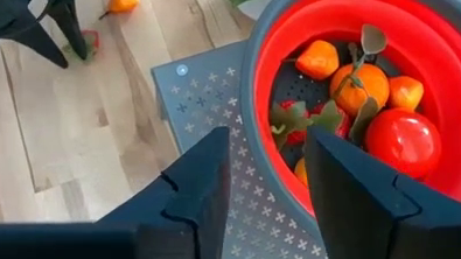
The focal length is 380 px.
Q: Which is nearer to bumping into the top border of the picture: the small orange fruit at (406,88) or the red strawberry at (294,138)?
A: the small orange fruit
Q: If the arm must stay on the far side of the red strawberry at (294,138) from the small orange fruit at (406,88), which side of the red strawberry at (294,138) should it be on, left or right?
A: left
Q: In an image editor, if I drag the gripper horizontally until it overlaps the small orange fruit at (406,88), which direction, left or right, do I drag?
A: right
